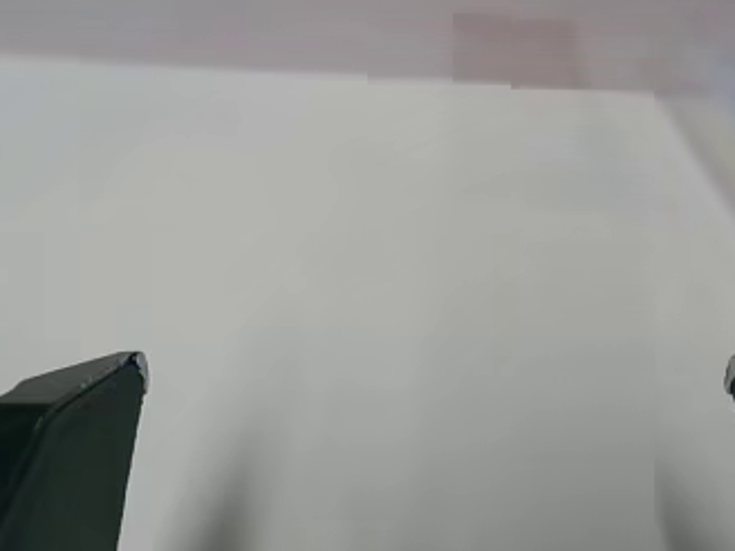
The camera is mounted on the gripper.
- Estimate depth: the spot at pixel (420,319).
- 17.6 centimeters.
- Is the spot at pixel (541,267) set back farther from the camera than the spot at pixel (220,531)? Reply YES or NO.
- YES.
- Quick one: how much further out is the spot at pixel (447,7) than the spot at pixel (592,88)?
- 5.1 centimeters.
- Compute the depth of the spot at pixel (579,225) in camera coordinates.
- 20.4 centimeters.
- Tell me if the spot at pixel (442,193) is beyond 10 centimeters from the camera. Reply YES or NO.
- YES.
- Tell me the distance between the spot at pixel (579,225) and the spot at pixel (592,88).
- 7.5 centimeters.
